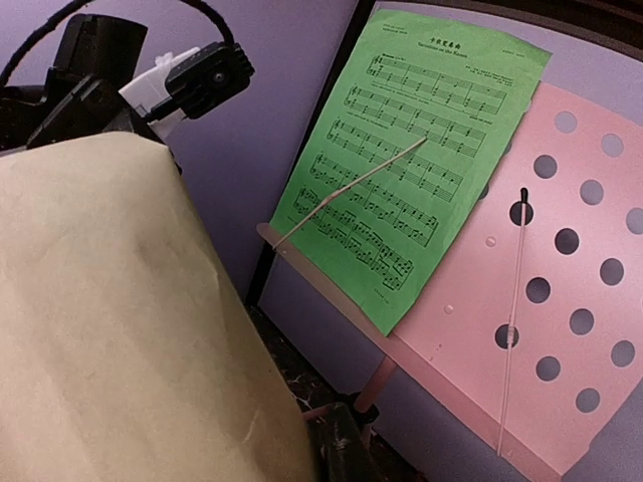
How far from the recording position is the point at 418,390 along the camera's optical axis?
2.190ft

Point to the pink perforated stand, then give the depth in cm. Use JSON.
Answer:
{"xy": [573, 302], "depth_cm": 19.9}

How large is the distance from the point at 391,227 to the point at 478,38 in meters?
0.202

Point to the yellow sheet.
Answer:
(122, 330)

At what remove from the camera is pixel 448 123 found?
277 millimetres

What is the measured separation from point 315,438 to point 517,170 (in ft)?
0.828

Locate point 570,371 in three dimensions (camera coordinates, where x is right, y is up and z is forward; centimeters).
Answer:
(19.0, -9.5, 19.2)

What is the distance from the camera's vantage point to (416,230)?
0.941 feet

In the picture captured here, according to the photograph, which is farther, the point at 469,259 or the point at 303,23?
the point at 303,23

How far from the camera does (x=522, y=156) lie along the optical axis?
0.767 ft

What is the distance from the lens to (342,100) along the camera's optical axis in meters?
0.354

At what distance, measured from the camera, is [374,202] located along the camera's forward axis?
320 mm

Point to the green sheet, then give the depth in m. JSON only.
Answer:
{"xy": [423, 172], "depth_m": 0.290}

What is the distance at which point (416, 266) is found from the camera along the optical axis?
0.280 meters

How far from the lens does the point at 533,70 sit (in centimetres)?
22.5

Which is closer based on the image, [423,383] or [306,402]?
[423,383]

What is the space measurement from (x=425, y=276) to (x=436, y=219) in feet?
0.159

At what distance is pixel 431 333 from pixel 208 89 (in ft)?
0.829

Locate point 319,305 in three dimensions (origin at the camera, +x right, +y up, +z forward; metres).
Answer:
(0.020, -0.164, 0.871)

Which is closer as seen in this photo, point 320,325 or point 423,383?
point 423,383
